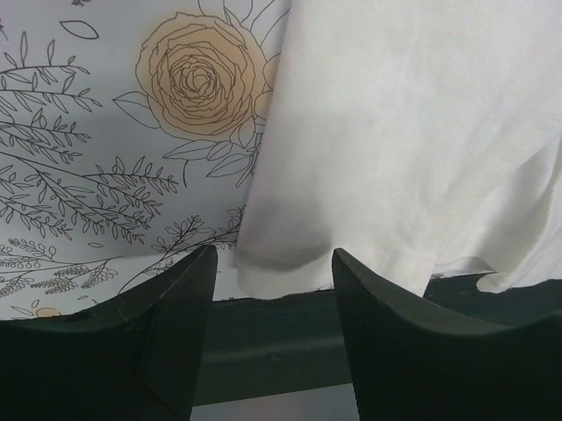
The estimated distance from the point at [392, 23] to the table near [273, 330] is 6.7 inches.
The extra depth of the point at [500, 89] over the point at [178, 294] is 1.2 inches.
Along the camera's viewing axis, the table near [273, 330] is 8.2 inches out.
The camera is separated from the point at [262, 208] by 5.8 inches.
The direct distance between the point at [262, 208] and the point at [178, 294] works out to 2.4 inches.
